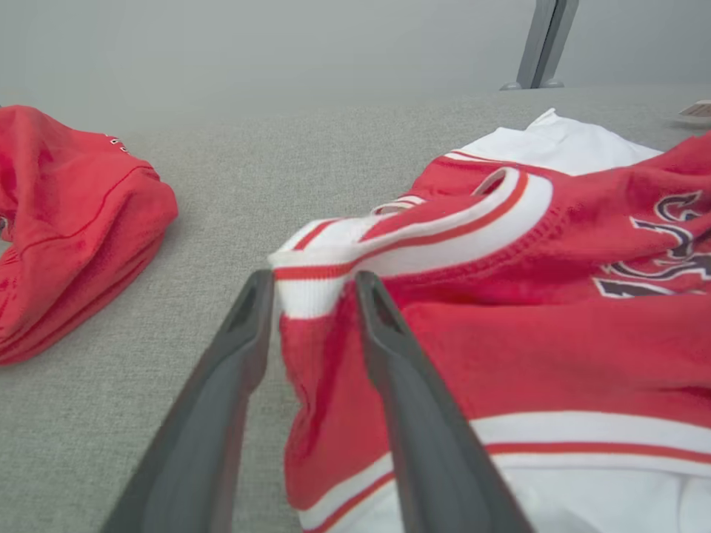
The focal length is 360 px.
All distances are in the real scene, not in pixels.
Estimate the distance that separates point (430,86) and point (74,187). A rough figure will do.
58 cm
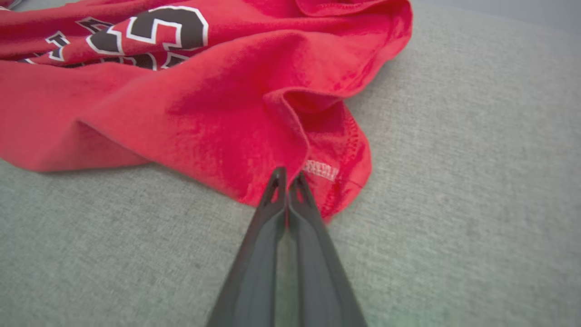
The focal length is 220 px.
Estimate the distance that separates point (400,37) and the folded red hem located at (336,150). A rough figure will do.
9 cm
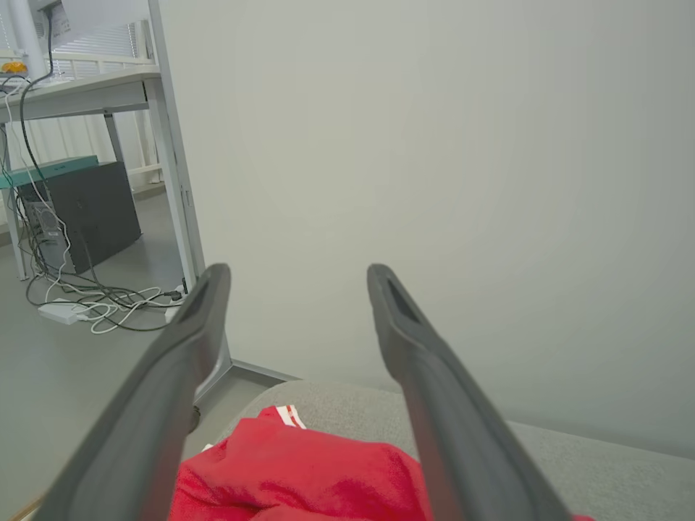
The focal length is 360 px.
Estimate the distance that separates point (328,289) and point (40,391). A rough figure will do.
89 cm
